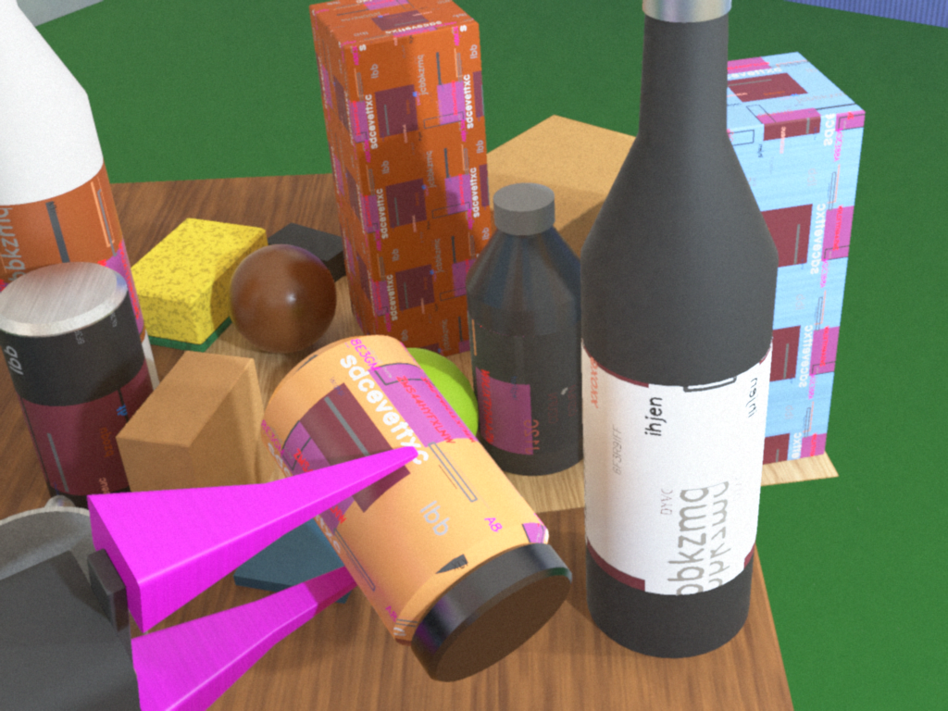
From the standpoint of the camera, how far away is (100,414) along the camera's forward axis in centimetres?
62.9

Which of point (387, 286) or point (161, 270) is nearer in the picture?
point (387, 286)

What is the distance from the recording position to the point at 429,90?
0.674 meters

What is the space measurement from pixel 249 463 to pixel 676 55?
33.4cm

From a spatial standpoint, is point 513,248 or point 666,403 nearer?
point 666,403

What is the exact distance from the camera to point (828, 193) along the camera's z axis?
58.1cm

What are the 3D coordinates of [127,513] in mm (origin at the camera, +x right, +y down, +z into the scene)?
(-104, 47, 378)

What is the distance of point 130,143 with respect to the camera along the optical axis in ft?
10.868

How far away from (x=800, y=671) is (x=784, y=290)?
49.01 inches

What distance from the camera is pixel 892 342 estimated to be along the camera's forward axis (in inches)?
92.60

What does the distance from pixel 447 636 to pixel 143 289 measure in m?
0.433

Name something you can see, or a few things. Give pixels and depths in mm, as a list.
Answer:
- bottle [676, 356]: 472 mm
- ball [281, 298]: 741 mm

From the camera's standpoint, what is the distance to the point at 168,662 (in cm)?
45.1

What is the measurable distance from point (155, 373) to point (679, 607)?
0.364 m

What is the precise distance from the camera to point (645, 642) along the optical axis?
56.2cm

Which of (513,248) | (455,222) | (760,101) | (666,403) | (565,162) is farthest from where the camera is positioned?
(565,162)

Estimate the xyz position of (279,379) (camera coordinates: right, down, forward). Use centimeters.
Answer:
(-11.8, 1.4, 76.2)

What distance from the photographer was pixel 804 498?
6.600ft
